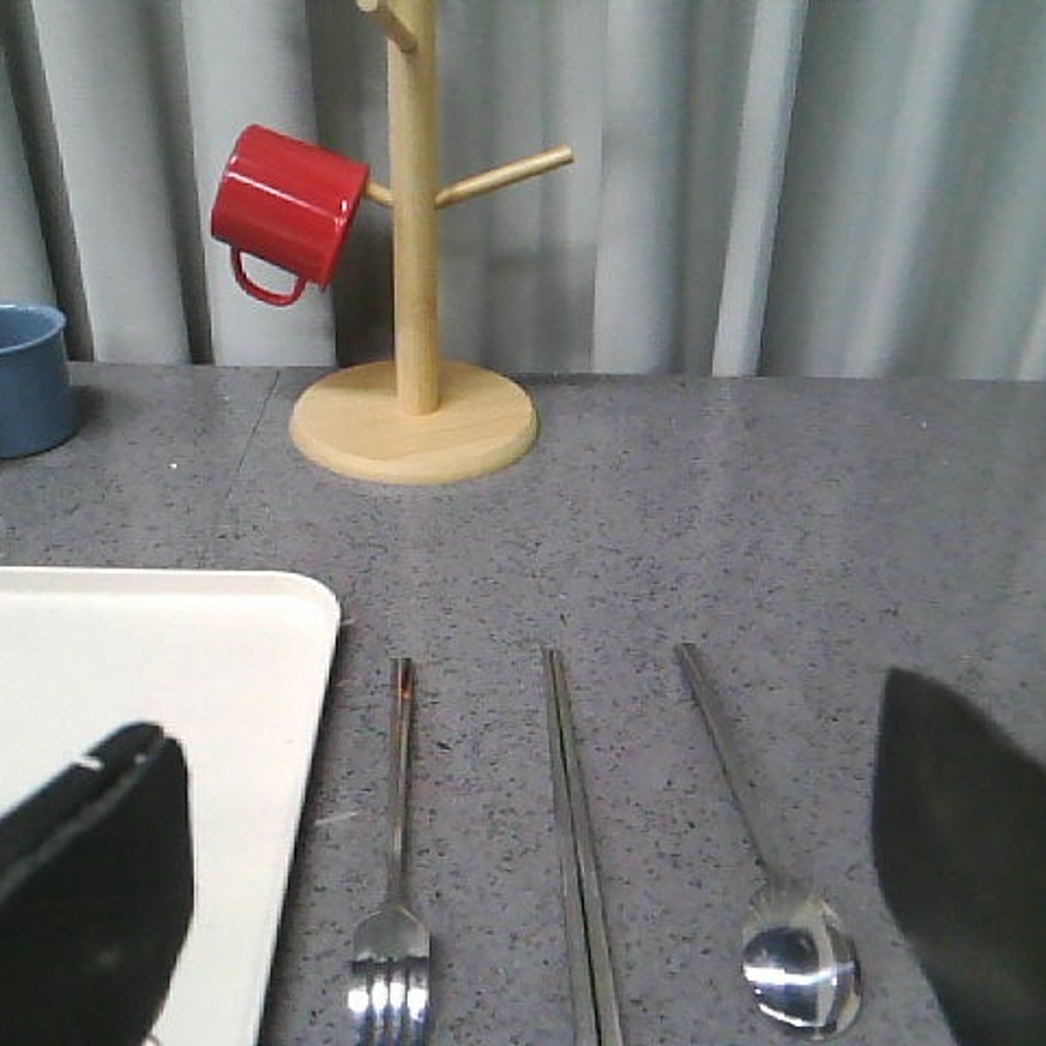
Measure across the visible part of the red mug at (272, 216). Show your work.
Physical size ≈ 7.1 cm
Endpoints: (216, 196), (343, 243)
Apparent size = √((343 - 216)² + (243 - 196)²) = 135 px
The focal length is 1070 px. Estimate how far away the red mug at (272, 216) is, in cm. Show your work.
Depth = focal length × physical size / apparent size = 1070 × 7.1 / 135 = 56.3 cm
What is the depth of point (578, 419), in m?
0.673
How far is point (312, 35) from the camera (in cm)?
64.0
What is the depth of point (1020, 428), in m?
0.684
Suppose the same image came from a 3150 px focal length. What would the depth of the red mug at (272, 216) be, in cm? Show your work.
Depth = focal length × physical size / apparent size = 3150 × 7.1 / 135 = 165.7 cm
